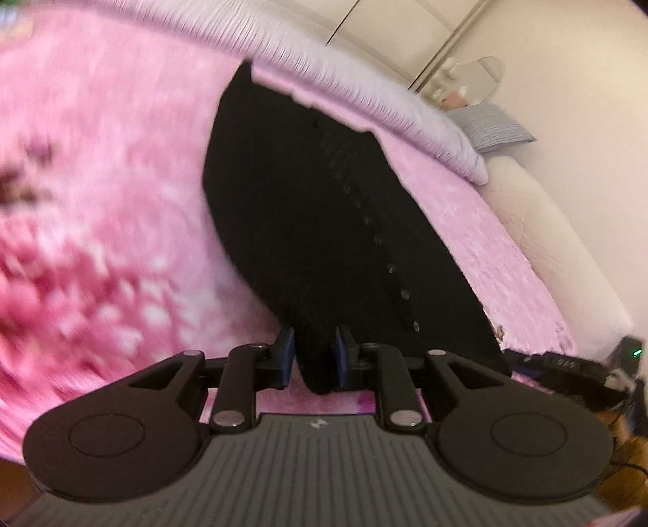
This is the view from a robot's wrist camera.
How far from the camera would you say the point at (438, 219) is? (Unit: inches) About 25.8 inches from the camera.
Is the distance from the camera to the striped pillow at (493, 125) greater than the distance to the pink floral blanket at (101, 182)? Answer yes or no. yes
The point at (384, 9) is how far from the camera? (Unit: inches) Depth: 61.2 inches.
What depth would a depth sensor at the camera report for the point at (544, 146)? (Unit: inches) 45.7 inches, roughly.
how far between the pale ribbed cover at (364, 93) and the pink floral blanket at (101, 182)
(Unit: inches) Somewhere around 34.9 inches.
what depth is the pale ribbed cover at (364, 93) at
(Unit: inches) 34.4 inches, roughly.
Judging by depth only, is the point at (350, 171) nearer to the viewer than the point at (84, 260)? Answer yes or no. no
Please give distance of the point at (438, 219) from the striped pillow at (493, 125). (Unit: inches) Estimated: 38.9 inches.
